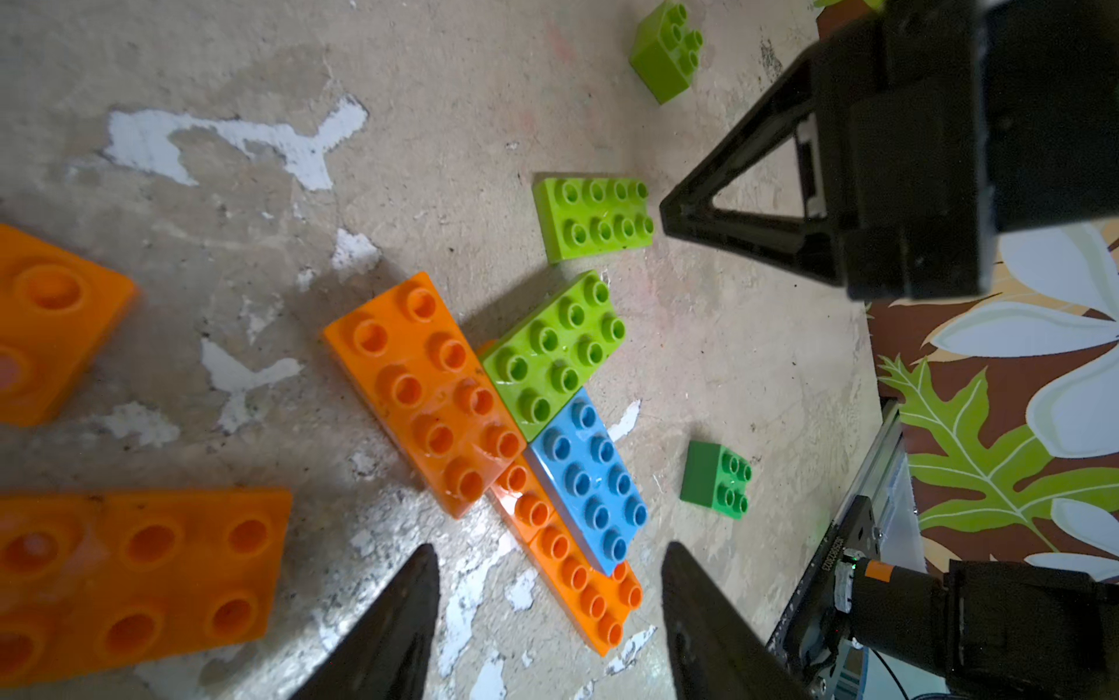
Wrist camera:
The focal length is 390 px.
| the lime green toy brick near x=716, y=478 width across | 36 millimeters |
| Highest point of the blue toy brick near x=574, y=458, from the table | 22 millimeters |
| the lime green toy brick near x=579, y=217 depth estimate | 171 millimeters |
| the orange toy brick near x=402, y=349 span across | 33 millimeters |
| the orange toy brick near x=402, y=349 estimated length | 62 millimeters |
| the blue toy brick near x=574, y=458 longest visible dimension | 62 millimeters |
